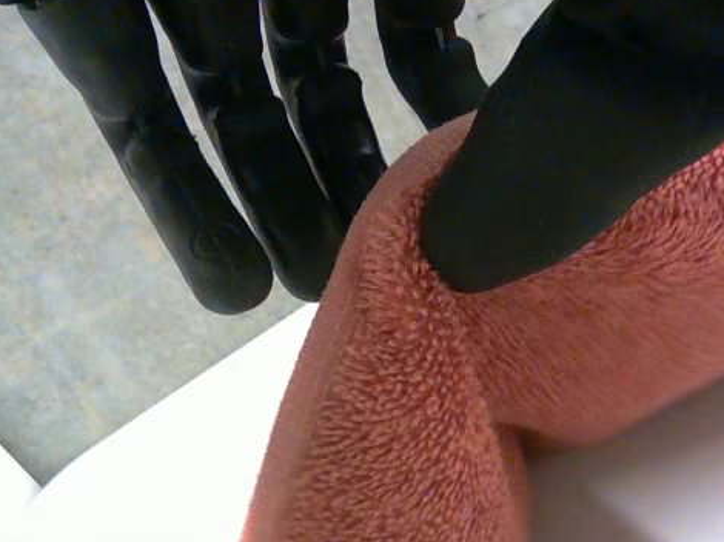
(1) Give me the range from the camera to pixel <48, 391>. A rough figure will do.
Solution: Around 67 centimetres.
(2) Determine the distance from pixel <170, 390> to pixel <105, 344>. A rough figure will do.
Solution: I get 9 centimetres.
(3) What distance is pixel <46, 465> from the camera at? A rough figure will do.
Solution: It's about 68 centimetres away.
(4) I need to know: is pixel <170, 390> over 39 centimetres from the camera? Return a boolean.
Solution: true
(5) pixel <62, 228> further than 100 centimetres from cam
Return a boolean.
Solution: false
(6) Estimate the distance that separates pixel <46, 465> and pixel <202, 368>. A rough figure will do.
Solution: Close to 20 centimetres.
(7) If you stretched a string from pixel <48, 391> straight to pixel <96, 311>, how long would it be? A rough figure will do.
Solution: Roughly 10 centimetres.
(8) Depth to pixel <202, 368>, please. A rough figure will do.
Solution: 70 centimetres.
